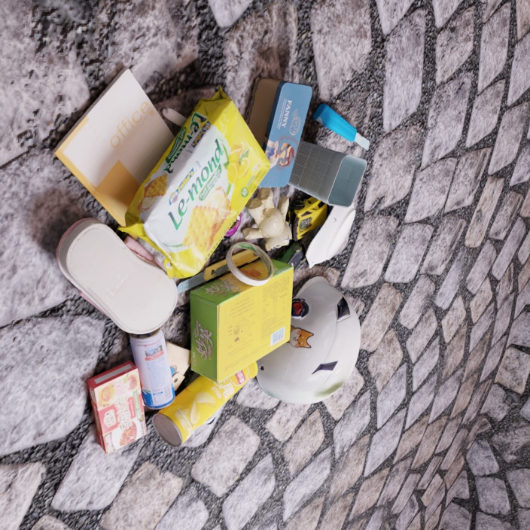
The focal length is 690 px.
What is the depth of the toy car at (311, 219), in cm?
131.1
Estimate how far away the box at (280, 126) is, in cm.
109.8
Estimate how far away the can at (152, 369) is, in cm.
109.3
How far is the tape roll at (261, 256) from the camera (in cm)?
117.9
